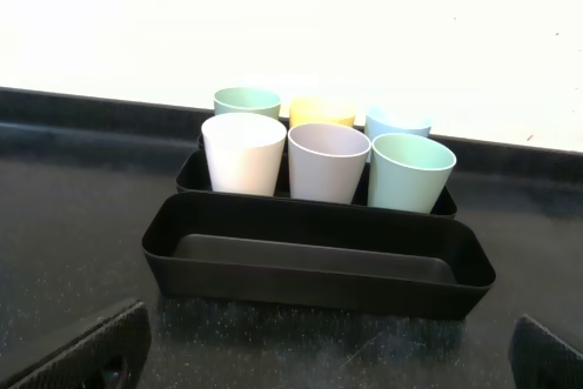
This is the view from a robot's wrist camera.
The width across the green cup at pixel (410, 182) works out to 0.066 metres.
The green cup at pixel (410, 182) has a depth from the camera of 0.327 metres.
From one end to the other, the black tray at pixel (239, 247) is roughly 0.261 metres.
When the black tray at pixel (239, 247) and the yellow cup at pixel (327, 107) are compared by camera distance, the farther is the yellow cup.
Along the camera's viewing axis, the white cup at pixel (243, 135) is 0.368 metres out.
